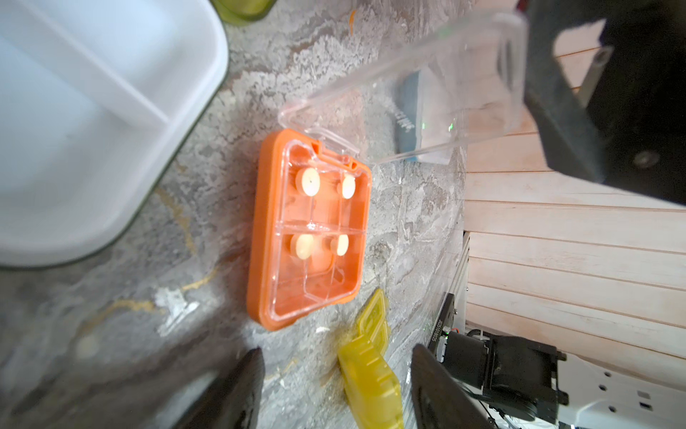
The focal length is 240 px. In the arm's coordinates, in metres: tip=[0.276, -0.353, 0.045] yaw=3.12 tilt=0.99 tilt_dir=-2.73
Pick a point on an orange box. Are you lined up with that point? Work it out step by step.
Orange box: at (308, 229)
Spot straight below the gripper: (286, 330)
Offset right in the image ≈ -0.003 m
Offset up in the image ≈ 0.047 m
Image right, in the arm's axes = (cos(yaw), sin(yaw)) = (cos(3.12), sin(3.12)) = (-1.000, 0.022)
Image up, in the arm's axes = (-sin(yaw), cos(yaw)) = (-0.022, -1.000)
Move = offset right × image right + offset up × image up = -0.003 × (-1.000, 0.022) + 0.047 × (-0.022, -1.000) = (0.002, -0.047) m
Target = tip + move = (0.276, -0.353) + (0.002, -0.047) = (0.278, -0.400) m
Length of the move = √(0.002² + (-0.047)²) = 0.047 m
Lined up (within 0.02 m)? 0.047 ≥ 0.02, so no
